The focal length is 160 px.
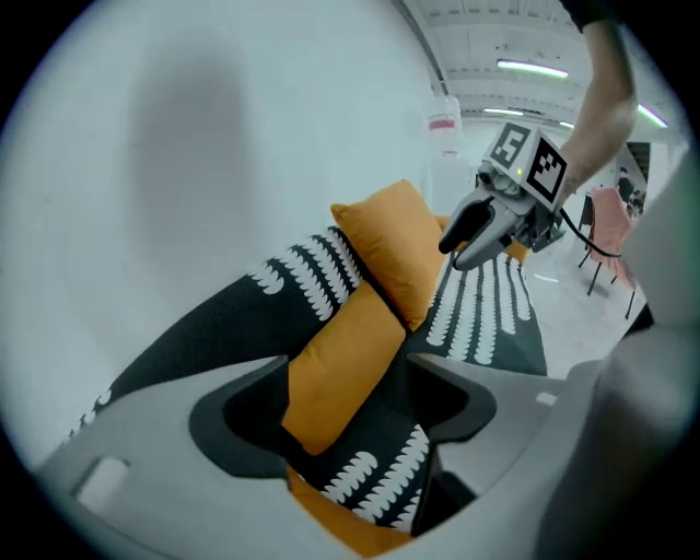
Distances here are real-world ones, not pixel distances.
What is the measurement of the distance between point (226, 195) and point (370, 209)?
12.46 inches

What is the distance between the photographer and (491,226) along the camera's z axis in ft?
0.496

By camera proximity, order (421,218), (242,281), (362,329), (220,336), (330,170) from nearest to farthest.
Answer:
(220,336), (242,281), (362,329), (330,170), (421,218)

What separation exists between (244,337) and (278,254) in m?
0.195

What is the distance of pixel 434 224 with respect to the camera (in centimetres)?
61.9

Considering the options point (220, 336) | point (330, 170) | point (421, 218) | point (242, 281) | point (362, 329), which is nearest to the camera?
point (220, 336)

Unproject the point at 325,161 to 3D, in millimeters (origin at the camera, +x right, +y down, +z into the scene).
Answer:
(-69, -330, 415)

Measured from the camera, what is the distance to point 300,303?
34.2cm

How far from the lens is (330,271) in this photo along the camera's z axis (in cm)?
39.9

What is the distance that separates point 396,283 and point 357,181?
399mm

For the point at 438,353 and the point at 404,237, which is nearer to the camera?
the point at 438,353

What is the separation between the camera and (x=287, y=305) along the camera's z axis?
1.058 ft

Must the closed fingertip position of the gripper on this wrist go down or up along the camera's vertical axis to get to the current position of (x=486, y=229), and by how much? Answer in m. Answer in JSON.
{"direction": "up", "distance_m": 0.109}

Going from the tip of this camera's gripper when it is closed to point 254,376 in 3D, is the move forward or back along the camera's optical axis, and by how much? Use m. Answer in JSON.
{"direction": "back", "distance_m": 0.054}

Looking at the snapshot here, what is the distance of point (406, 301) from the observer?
41.8 centimetres

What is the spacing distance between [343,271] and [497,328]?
0.474 meters

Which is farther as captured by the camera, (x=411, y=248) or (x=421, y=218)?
(x=421, y=218)

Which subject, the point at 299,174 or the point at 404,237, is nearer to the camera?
the point at 299,174

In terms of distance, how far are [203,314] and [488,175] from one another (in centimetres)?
47.3

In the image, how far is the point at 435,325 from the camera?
0.437 m

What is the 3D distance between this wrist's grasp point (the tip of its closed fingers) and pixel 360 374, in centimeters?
24.7

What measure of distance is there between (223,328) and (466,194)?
59.37 inches

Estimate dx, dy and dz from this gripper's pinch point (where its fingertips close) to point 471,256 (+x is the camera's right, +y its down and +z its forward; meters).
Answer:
(0.136, -0.077, 0.058)

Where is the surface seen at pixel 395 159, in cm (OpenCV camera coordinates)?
(24.0, -61.6, 74.4)

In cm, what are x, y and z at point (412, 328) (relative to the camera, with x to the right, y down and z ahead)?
(17.7, 14.7, 43.4)

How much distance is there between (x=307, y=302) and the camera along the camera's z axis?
1.163ft

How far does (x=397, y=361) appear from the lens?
1.257 ft
